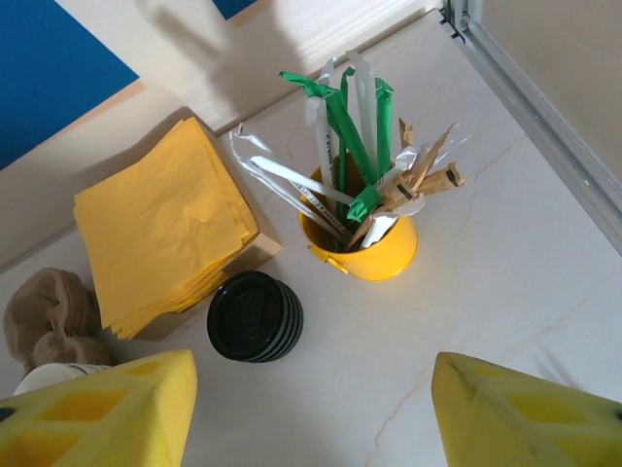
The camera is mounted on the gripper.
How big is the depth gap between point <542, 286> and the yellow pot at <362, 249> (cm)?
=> 4.6cm
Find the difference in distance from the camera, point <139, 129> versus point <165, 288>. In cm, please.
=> 8.2cm
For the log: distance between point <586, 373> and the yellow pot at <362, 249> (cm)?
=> 22.0cm
